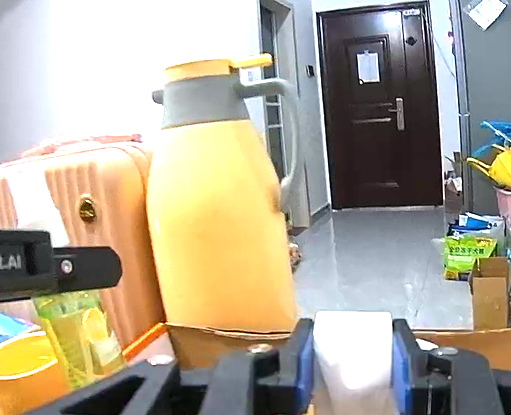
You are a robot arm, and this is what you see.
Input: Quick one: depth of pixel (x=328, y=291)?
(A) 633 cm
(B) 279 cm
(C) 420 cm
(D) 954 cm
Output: B
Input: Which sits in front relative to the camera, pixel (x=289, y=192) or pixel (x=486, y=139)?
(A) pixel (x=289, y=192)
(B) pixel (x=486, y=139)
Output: A
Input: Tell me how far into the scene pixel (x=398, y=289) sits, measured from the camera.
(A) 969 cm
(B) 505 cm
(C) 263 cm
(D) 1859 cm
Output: C
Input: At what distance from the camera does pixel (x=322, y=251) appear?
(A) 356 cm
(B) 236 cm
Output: A
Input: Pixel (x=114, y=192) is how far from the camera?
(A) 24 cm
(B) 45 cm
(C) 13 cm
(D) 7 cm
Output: B
